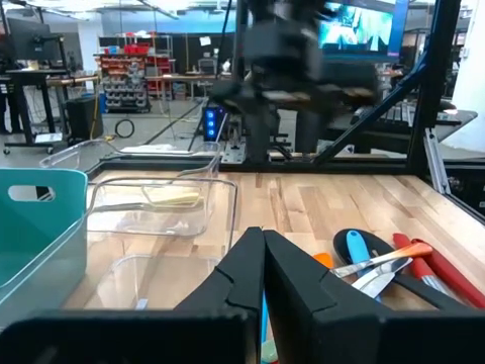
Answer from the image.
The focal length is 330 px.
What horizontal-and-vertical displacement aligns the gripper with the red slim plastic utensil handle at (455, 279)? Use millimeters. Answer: 243 millimetres right, 171 millimetres down
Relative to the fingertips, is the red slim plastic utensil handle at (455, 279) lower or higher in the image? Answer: lower
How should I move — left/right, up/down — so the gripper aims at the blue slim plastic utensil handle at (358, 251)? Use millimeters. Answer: 148 millimetres right, 163 millimetres down
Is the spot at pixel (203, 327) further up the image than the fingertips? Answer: no
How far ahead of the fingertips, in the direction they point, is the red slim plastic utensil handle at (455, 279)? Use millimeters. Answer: approx. 214 millimetres
